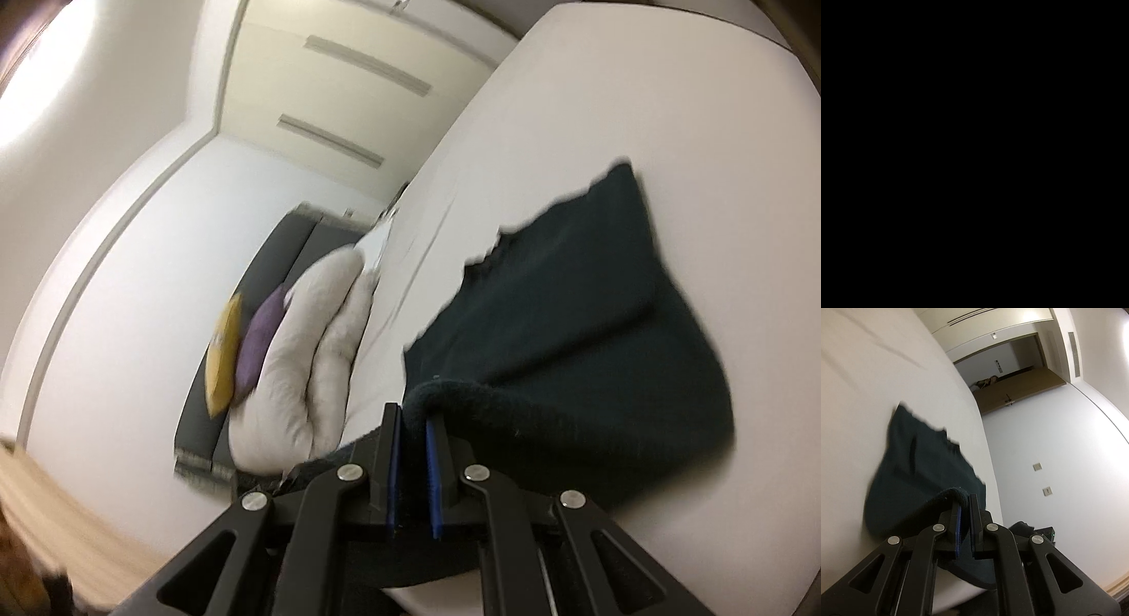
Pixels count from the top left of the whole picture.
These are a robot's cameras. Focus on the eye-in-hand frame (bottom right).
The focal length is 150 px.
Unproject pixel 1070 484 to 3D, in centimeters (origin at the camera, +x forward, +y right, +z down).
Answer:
(139.8, 108.2, 25.1)

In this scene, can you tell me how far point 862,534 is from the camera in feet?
0.429

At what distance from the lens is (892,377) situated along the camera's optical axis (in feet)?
0.976

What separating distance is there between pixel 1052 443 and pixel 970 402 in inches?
47.58

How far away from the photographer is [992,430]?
91.55 inches

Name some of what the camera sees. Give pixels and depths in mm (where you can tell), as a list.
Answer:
- wooden door (1017,391): 2441 mm
- white bed (839,415)
- dark green knitted garment (922,474): 295 mm

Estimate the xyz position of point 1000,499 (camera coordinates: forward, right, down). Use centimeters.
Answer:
(167.9, 30.4, 44.6)

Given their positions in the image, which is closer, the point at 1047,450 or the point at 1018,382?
the point at 1047,450

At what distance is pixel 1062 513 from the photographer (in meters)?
1.289

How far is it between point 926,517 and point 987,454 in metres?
0.924

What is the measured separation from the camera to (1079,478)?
53.80 inches

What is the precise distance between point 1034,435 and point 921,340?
1.778 m

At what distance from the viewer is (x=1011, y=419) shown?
7.465ft

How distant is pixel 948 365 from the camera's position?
1.050 m

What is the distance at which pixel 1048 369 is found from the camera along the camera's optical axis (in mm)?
2437

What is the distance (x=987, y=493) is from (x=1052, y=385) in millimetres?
2569

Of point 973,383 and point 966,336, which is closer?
point 966,336

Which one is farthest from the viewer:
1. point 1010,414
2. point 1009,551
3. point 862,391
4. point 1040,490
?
point 1010,414
